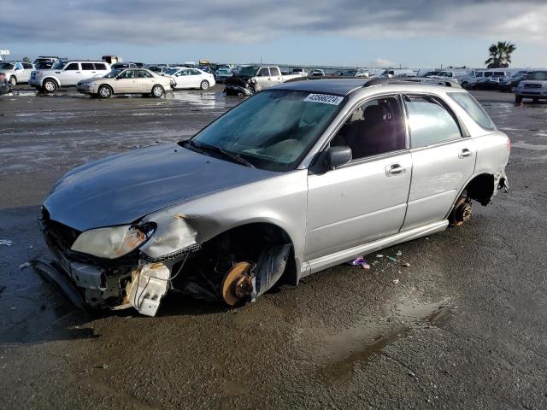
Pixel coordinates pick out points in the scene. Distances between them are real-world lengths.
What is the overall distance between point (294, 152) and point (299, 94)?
90cm

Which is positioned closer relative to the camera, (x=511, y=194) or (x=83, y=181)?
(x=83, y=181)

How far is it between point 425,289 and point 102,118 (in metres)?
14.3

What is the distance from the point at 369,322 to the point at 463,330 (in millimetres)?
678

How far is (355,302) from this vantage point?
3.71m

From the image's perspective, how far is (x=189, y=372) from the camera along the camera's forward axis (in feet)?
9.19

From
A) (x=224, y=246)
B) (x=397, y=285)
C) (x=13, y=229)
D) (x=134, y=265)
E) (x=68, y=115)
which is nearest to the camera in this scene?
(x=134, y=265)

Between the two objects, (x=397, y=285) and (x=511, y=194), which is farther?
(x=511, y=194)

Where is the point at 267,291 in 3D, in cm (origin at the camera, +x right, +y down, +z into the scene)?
(-5, 73, 383)

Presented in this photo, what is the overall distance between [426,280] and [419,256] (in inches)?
20.6

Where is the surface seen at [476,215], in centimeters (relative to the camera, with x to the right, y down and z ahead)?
(263, 14, 595)

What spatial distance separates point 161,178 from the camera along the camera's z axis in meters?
3.39

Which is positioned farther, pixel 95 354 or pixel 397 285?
pixel 397 285

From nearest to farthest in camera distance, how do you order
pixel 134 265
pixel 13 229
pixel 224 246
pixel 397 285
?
pixel 134 265
pixel 224 246
pixel 397 285
pixel 13 229

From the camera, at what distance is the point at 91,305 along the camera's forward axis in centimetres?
294

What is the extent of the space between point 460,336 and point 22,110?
1877 cm

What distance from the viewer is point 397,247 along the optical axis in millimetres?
4855

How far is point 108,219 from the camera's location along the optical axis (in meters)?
2.92

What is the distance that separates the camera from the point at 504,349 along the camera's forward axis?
3135 mm

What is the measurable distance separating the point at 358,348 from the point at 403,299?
88 cm

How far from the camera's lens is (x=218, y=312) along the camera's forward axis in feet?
11.5

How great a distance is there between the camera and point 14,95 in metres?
25.7

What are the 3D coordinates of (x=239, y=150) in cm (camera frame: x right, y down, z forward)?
(-29, -46, 391)
